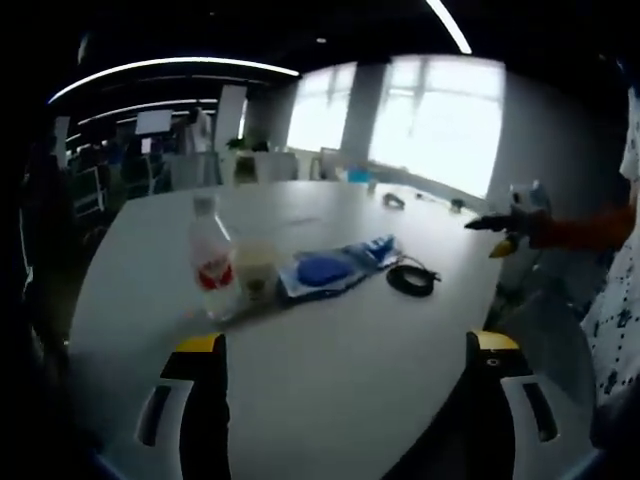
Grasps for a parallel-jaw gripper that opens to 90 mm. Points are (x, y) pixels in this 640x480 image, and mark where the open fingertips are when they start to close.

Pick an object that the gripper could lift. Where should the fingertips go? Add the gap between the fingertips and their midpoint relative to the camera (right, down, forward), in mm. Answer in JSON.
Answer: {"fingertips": [[390, 265], [409, 278]], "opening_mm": 58, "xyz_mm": [139, 60, 480]}

